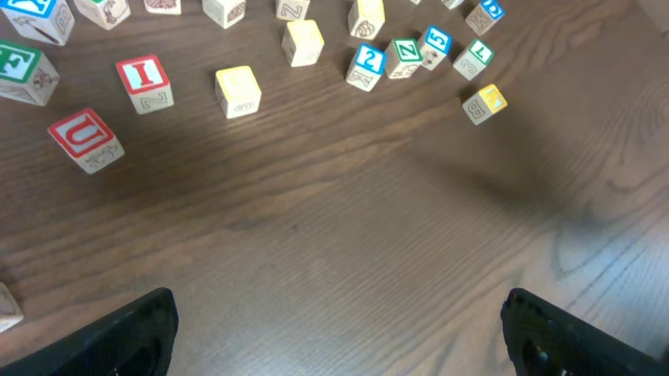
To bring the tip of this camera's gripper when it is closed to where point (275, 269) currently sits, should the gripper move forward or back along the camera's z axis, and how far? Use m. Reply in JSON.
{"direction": "forward", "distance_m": 0.183}

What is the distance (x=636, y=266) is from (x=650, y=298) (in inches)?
1.51

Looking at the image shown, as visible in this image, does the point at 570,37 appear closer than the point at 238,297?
No

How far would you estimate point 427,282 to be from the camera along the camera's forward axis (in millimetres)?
320

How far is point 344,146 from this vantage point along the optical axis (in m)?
0.335

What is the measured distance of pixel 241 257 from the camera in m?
0.272

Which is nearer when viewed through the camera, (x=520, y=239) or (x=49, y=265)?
(x=49, y=265)

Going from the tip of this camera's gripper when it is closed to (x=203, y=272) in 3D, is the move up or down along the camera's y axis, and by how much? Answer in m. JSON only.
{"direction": "down", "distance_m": 0.031}

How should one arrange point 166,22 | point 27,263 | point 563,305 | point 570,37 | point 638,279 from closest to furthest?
point 27,263 → point 166,22 → point 563,305 → point 638,279 → point 570,37

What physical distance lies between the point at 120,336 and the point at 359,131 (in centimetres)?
29.6

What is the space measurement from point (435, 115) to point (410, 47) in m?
0.080

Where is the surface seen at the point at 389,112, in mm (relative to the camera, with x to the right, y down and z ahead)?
(57, -82, 367)

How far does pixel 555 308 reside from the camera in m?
0.077

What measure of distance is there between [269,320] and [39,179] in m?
0.197

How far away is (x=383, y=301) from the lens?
0.300m

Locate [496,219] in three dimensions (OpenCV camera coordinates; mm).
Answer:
(174, 34, 370)

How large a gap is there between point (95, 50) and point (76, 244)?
164mm

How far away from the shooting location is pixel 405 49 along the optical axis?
1.183 feet

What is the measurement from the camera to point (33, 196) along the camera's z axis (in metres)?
0.238

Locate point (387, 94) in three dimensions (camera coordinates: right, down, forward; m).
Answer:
(0.055, -0.103, 0.373)

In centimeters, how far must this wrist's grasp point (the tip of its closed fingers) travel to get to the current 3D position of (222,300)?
19.2

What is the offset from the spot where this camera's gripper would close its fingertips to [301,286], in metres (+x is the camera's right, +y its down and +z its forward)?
(-0.028, 0.048, 0.185)

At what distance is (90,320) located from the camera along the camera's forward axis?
228 millimetres

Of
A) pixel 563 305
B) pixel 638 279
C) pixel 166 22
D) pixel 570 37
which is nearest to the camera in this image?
pixel 166 22

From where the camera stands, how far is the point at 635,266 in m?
0.420

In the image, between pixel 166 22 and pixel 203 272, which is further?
pixel 166 22

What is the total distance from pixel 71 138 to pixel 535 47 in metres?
0.571
